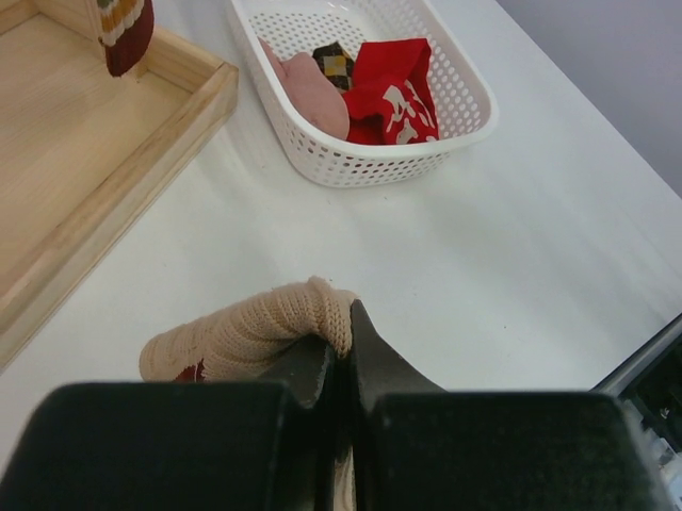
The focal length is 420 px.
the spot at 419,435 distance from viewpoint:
1.3 inches
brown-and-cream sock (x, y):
245,339
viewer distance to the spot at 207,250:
14.2 inches
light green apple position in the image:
Light green apple not visible
